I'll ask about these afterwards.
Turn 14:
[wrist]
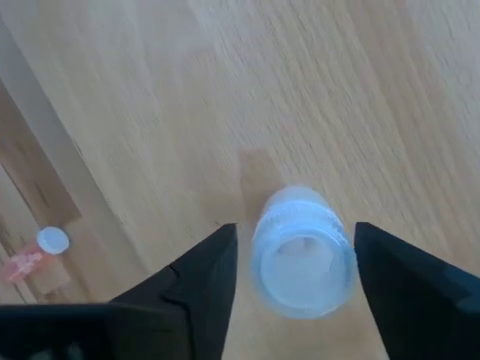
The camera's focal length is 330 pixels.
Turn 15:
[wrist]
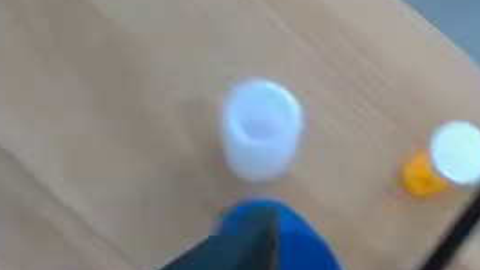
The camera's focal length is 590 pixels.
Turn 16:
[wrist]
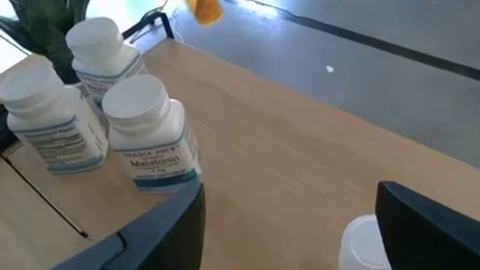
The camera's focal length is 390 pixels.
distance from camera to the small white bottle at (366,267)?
6.7 inches
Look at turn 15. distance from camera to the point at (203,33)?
12.3 inches
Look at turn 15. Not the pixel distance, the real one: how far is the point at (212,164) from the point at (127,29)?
3.2 inches
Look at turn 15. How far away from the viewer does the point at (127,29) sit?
12.3 inches
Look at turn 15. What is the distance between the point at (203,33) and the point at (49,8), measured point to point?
3.0 inches
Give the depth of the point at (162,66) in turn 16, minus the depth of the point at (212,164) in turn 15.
3.6 inches
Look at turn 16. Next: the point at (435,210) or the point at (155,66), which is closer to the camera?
The point at (435,210)
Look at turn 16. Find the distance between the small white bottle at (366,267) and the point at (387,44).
73.3 inches
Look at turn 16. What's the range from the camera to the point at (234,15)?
87.8 inches
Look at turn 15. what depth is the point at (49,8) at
12.4 inches
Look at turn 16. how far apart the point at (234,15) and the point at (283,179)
81.8 inches
